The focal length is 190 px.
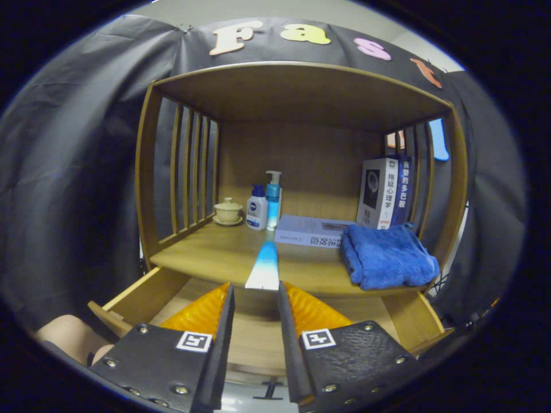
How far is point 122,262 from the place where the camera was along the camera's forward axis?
546 mm

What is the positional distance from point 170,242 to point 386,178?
0.504 metres

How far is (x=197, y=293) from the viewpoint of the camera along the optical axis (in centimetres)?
35.3

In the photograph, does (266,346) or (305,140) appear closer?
(266,346)

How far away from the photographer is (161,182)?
64.1 centimetres

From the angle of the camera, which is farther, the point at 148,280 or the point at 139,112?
the point at 139,112

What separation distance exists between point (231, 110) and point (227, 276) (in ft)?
1.507

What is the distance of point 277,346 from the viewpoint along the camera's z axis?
23.4cm

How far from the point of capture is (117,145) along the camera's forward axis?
47.4 centimetres

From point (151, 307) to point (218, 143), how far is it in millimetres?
545

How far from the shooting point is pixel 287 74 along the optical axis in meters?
0.237

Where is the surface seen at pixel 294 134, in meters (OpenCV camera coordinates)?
(0.063, -0.256, 0.543)

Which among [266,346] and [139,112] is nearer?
[266,346]

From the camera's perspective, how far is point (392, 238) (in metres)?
0.318

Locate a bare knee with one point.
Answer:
(69, 339)

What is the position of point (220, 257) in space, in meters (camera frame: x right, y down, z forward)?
(-0.104, 0.110, 0.332)

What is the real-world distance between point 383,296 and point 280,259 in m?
0.294

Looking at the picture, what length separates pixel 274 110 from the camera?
1.445 ft
